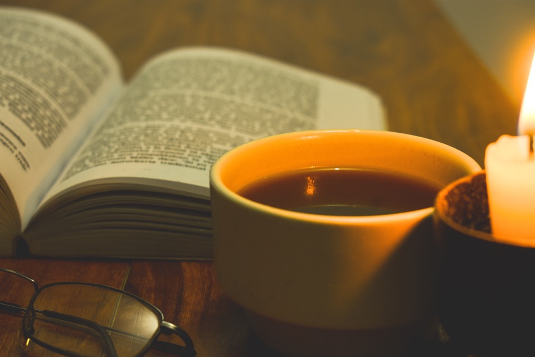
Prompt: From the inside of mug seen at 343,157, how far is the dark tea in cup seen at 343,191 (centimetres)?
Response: Roughly 1.5 centimetres.

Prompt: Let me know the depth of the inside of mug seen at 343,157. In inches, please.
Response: I'd say 13.2 inches.

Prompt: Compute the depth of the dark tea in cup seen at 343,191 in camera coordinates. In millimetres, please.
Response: Its depth is about 326 millimetres.

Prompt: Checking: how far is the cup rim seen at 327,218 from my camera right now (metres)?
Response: That's 0.267 metres.

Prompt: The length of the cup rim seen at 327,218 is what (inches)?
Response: I'd guess 3.3 inches.

